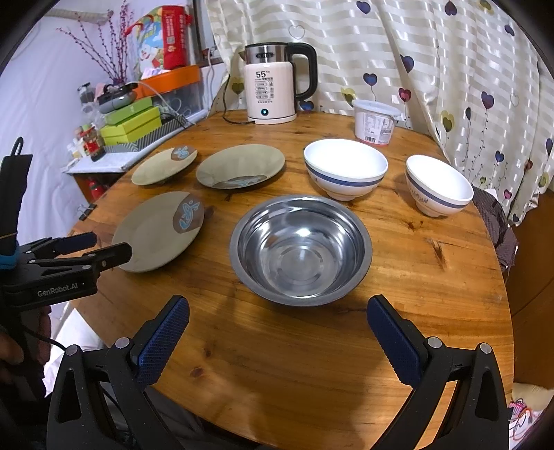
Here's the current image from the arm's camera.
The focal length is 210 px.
Between the steel bowl and the large plate, the more distant from the lens is the large plate.
The vector from the steel bowl located at (301, 249) to the large plate located at (157, 230) has a length of 0.197 m.
The steel bowl measures 0.128 m across.
